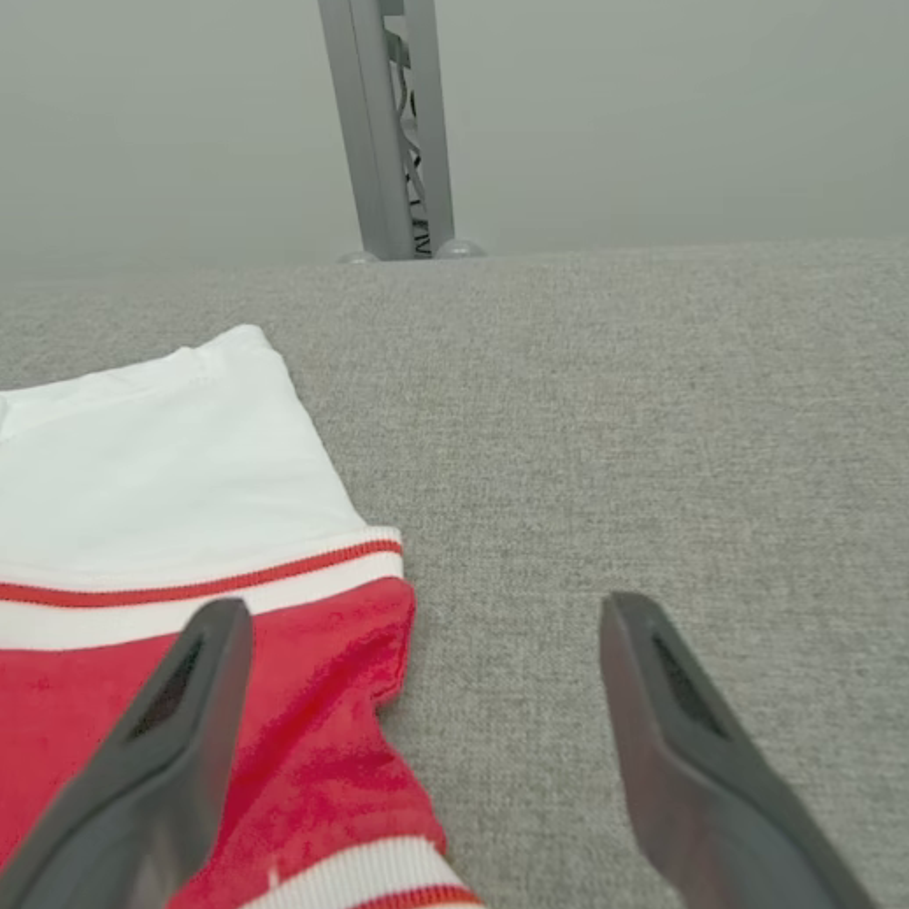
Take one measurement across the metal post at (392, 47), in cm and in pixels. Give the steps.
Real span ≈ 6.5 cm
Edge pixels: (329, 54), (436, 43)
Apparent span = sqrt((436 - 329)^2 + (54 - 43)^2) = 108 px
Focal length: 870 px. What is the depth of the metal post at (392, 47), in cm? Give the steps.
Distance from the camera = focal length * real span / apparent span = 870 * 6.5 / 108 = 52.4 cm
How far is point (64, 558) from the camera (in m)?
0.193
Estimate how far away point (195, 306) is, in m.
0.302
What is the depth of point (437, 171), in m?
0.571
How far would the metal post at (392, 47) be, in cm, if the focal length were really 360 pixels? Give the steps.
Distance from the camera = focal length * real span / apparent span = 360 * 6.5 / 108 = 21.7 cm
